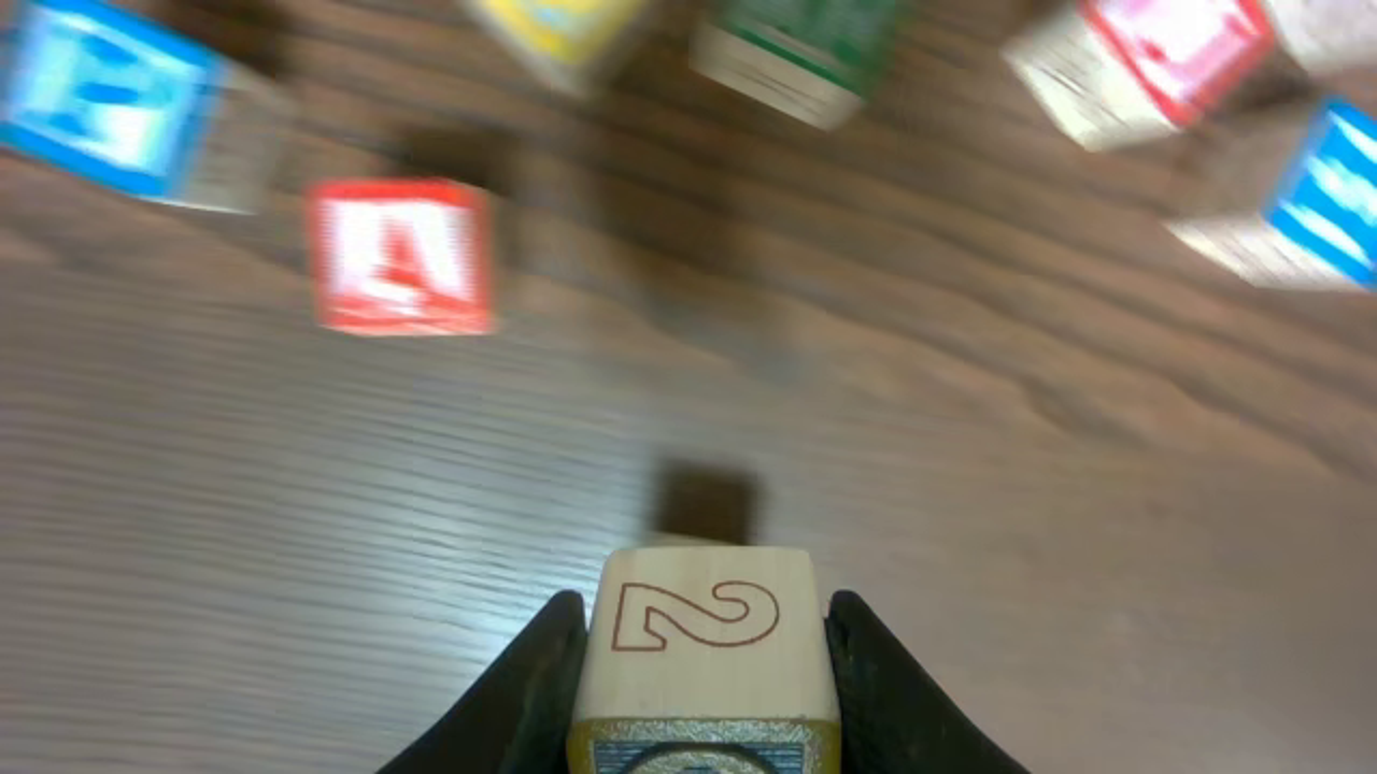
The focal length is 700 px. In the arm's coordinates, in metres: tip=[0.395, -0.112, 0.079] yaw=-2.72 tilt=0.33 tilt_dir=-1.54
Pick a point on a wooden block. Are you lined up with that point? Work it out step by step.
Wooden block: pixel (700, 650)
Spot straight below the gripper: (686, 634)
Error right in the image: about 0.000 m
Error up in the image: about 0.005 m (measured parallel to the ground, though from here the point appears below the landing spot)
Image right, in the arm's axes = (cos(yaw), sin(yaw)) = (cos(-2.72), sin(-2.72)) = (-0.912, -0.409)
Image up, in the arm's axes = (-sin(yaw), cos(yaw)) = (0.409, -0.912)
Move = error right * image right + error up * image up = 0.000 * (-0.912, -0.409) + 0.005 * (0.409, -0.912) = (0.002, -0.005) m
Goal = tip + move = (0.395, -0.112) + (0.002, -0.005) = (0.397, -0.117) m
Distance to move = sqrt(0.002^2 + (-0.005)^2) = 0.005 m
Lined up (within 0.02 m)? 0.005 < 0.02, so yes
